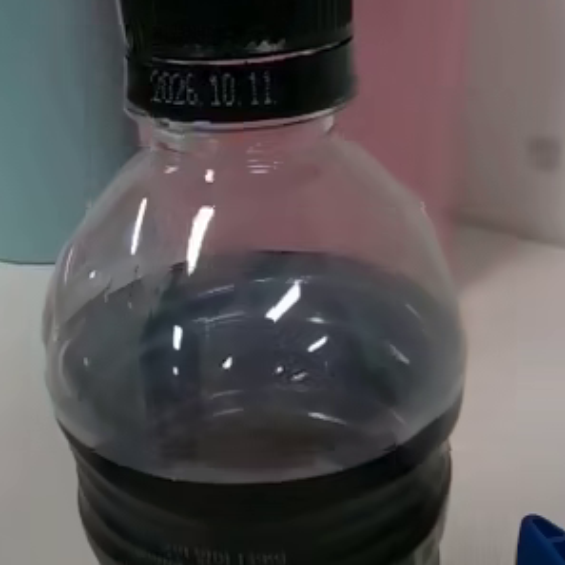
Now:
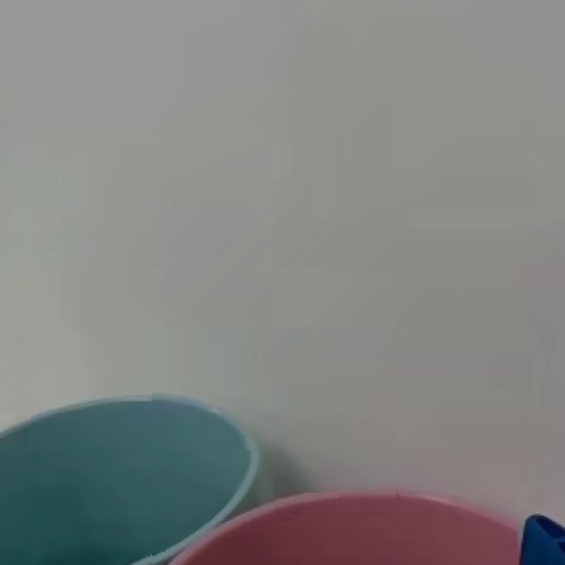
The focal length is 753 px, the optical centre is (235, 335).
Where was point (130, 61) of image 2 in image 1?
out of view
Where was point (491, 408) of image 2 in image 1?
out of view
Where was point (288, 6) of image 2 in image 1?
out of view
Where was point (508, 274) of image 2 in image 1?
out of view
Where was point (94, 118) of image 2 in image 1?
out of view
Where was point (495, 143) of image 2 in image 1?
out of view
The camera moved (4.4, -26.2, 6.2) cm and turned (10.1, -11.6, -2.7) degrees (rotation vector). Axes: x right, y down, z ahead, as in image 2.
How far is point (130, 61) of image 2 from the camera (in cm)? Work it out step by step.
In image 1: out of view, so can't triangulate
Estimated depth ≈ 39.4 cm
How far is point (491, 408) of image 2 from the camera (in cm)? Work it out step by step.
In image 1: out of view, so can't triangulate
Estimated depth ≈ 29.3 cm
